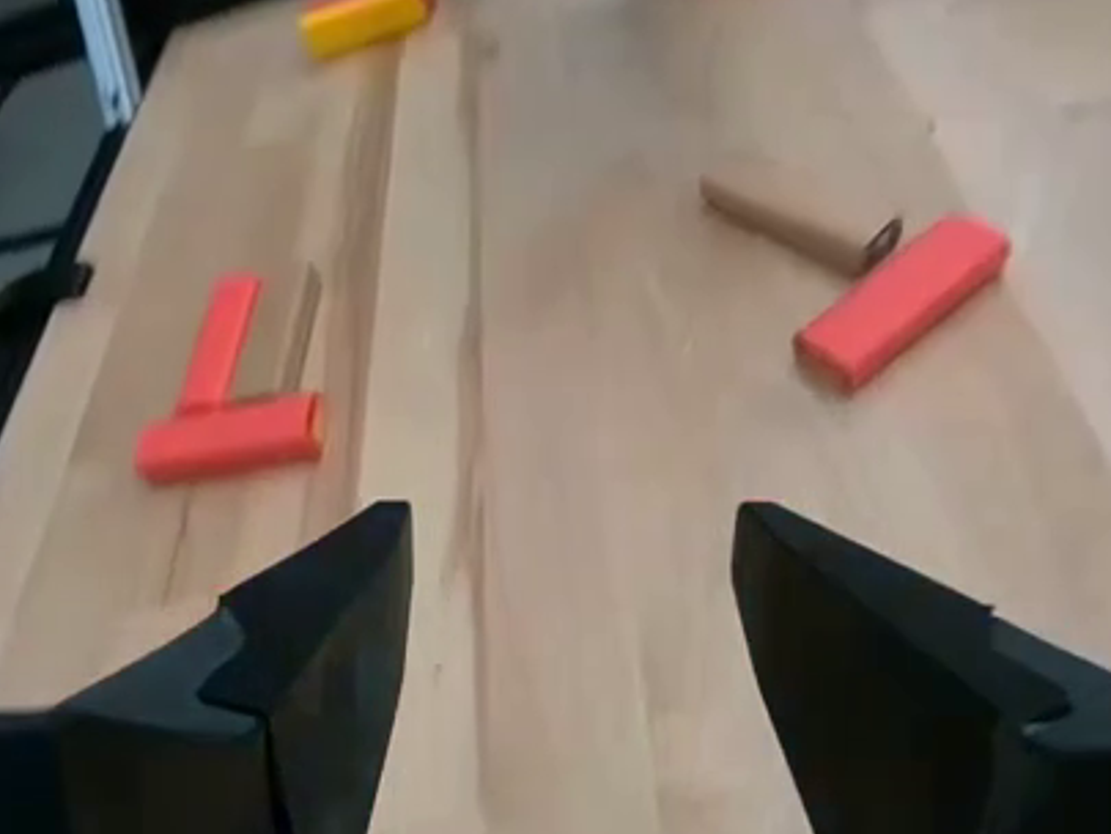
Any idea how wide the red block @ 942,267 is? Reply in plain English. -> roughly 2.6 cm
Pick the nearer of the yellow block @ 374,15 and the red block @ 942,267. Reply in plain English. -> The red block is in front.
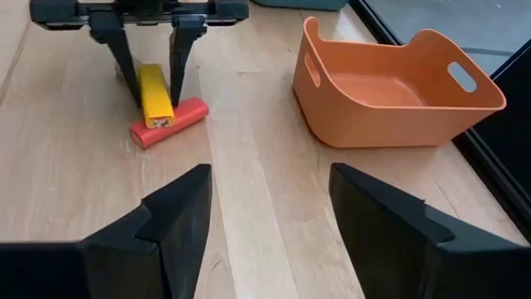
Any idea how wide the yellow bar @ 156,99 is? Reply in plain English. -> roughly 2.3 cm
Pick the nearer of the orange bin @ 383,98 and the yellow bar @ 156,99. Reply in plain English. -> The yellow bar is in front.
